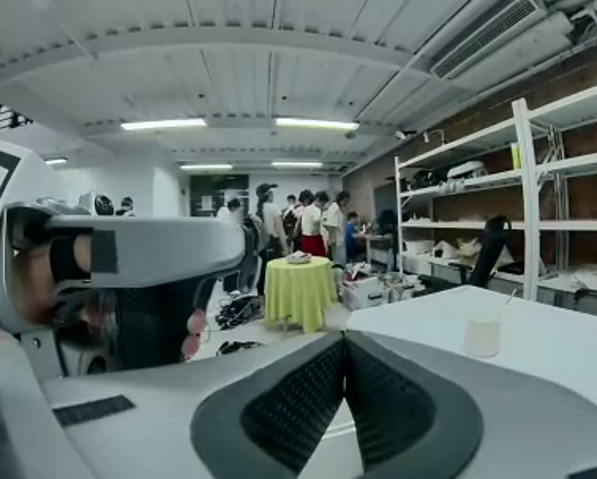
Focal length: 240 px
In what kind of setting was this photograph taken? An indoor workshop or laboratory space
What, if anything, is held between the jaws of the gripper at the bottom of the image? The gripper is not holding anything between its jaws.
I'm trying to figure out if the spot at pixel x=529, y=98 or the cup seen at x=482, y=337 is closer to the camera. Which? The cup seen at x=482, y=337.
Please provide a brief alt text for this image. Gripper view of a busy indoor workspace
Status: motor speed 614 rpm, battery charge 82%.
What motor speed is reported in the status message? The reported motor speed is 614 rpm.
